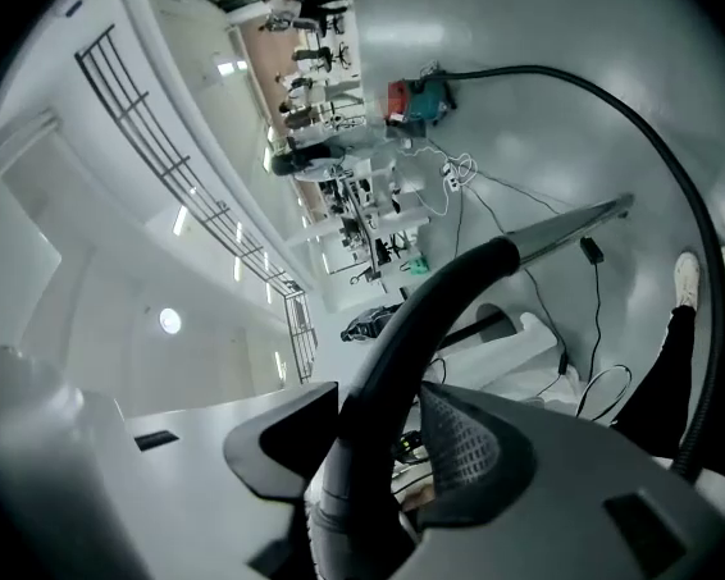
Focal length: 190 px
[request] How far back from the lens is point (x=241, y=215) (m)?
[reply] Roughly 3.29m from the viewpoint.
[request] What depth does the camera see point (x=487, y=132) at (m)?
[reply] Estimated at 0.83m.
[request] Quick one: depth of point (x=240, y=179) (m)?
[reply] 2.78m or so.
